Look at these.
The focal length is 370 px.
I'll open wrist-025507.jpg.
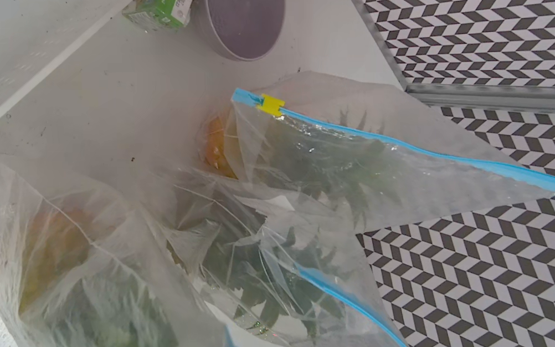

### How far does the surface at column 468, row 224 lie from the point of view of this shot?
Roughly 744 mm from the viewpoint.

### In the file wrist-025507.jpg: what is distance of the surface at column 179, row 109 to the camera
About 419 mm.

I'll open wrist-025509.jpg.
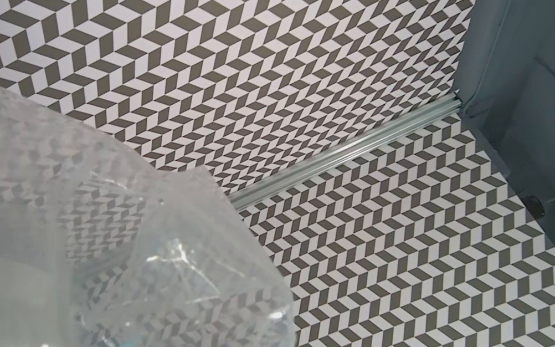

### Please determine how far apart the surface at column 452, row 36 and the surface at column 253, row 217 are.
Looks like 488 mm.

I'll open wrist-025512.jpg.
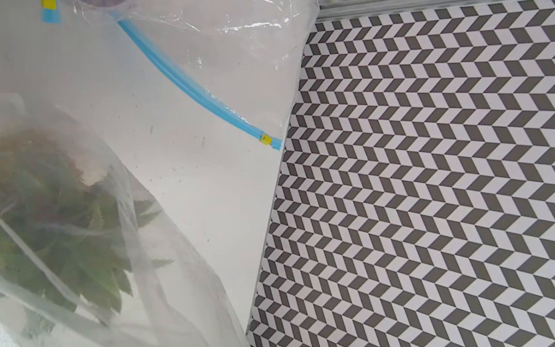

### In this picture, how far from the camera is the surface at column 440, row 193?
Somewhere near 680 mm.

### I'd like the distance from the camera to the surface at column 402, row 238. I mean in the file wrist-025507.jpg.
It's about 797 mm away.

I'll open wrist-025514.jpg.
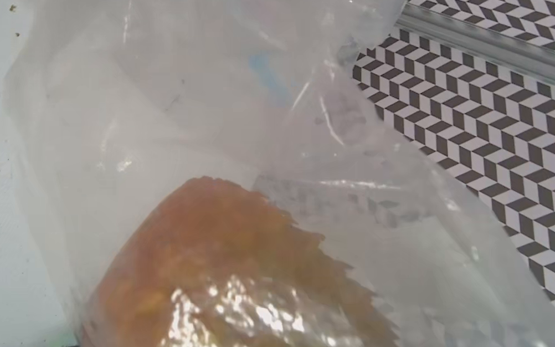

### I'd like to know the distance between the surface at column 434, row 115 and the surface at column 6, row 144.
The distance is about 672 mm.

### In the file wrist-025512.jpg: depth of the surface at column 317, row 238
Around 779 mm.

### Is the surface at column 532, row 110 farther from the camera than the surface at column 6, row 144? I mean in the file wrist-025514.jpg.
yes

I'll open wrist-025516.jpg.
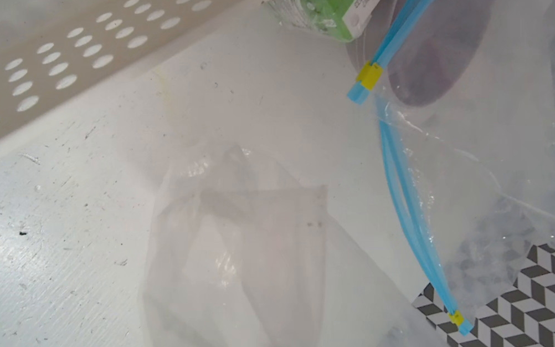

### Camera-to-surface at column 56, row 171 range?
Close to 199 mm.

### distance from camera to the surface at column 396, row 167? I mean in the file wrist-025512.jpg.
Close to 717 mm.

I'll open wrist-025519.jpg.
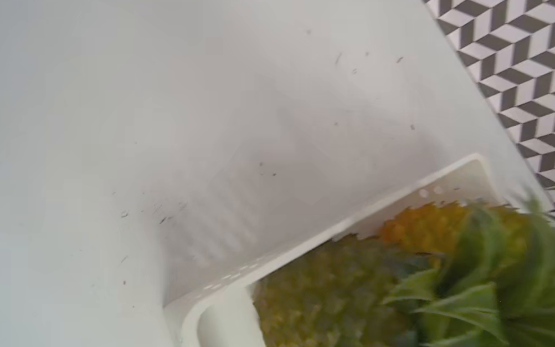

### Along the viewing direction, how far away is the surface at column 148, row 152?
The depth is 290 mm.

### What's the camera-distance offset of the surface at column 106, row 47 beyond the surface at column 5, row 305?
I'd say 76 mm.

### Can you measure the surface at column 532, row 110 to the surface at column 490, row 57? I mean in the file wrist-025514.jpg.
I'd say 101 mm.

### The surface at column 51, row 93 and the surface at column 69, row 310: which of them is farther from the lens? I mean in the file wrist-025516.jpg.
The surface at column 69, row 310 is the more distant one.

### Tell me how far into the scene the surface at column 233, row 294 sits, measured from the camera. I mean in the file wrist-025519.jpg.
It's roughly 293 mm from the lens.

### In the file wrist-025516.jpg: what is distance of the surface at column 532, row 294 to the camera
About 677 mm.

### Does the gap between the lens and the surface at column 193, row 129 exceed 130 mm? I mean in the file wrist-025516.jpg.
yes

